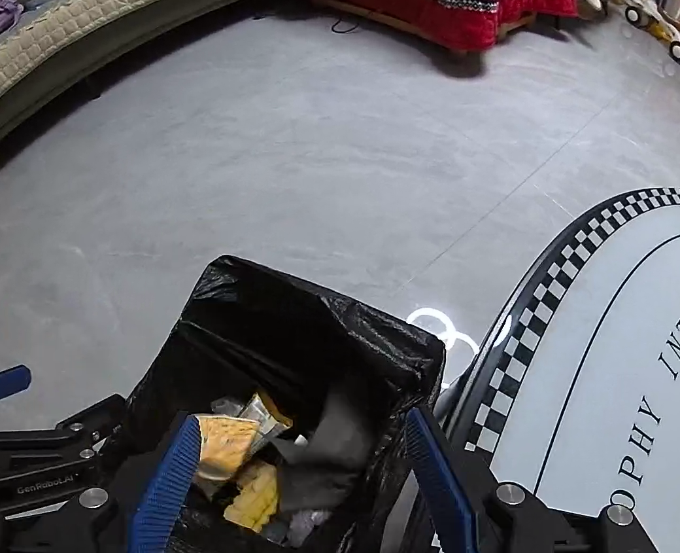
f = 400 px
Estimate the camera's range to the point at (153, 303).
[A] 268 millimeters
[B] 440 millimeters
[C] 163 millimeters
[D] 724 millimeters
[D]
Is the point at (36, 316) nearer the camera than the point at (367, 101) is?
[A] No
[B] Yes
[B]
Who is nearer to the camera, the point at (185, 149) or the point at (170, 38)?
[A] the point at (170, 38)
[B] the point at (185, 149)
[B]
